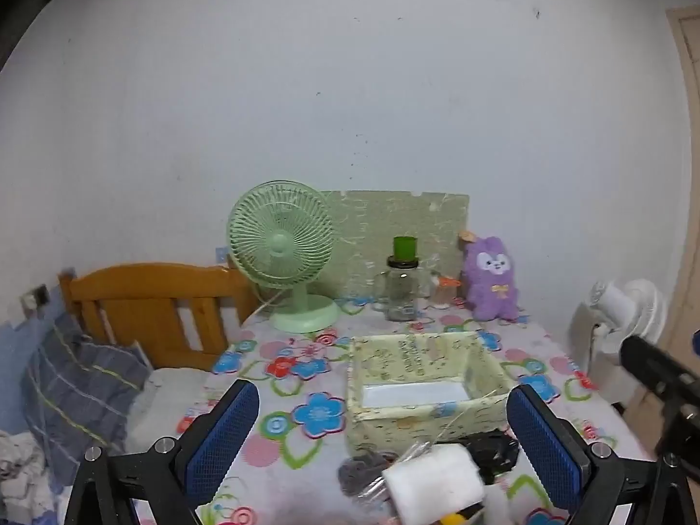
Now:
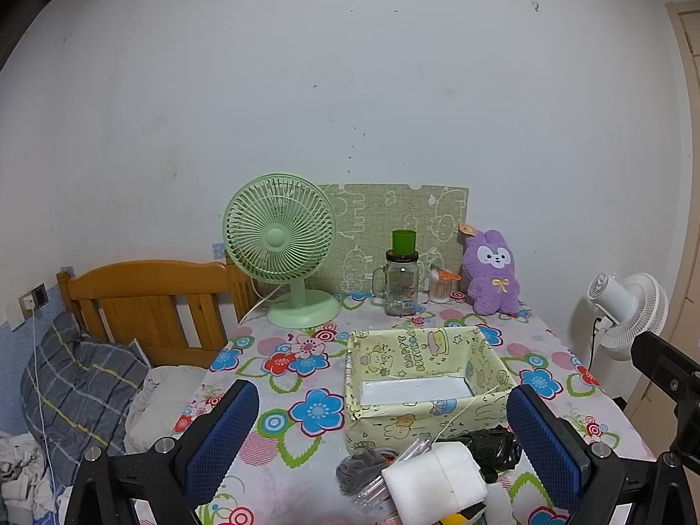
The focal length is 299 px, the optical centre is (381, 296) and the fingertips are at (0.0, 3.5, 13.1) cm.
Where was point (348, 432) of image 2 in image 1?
[349, 434]
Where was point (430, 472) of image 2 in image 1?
[430, 473]
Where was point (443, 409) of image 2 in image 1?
[443, 412]
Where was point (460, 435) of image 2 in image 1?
[459, 438]
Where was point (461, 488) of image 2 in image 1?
[460, 489]
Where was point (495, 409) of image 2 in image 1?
[494, 412]
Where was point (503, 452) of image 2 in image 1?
[501, 454]
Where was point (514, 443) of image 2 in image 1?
[511, 446]
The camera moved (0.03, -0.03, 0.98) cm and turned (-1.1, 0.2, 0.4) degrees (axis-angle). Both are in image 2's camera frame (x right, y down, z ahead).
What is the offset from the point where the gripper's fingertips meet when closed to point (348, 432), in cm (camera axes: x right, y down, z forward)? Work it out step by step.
In image 1: (349, 434)
Lens distortion: small
Corrected for the turn = (349, 434) rotated by (1.1, -0.2, -0.4) degrees = (349, 427)
Shift in y = 427 − 432 = -5 px, too small to triangulate
Estimated depth ≈ 30.2 cm
Right of the camera ≈ -3.7 cm
Down from the camera ≈ 14.8 cm
From the fingertips = (right, down, depth) − fingertips = (-3.7, 14.8, 30.2) − (0.0, 3.5, 13.1) = (-3.7, 11.3, 17.1) cm
Between the fingers? no
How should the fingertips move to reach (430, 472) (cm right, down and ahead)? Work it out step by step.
In image 1: (430, 473)
Lens distortion: too large to triangulate
Estimated depth ≈ 24.4 cm
Right of the camera ≈ 4.7 cm
Down from the camera ≈ 16.5 cm
From the fingertips = (right, down, depth) − fingertips = (4.7, 16.5, 24.4) − (0.0, 3.5, 13.1) = (4.7, 13.0, 11.3) cm
Between the fingers? no
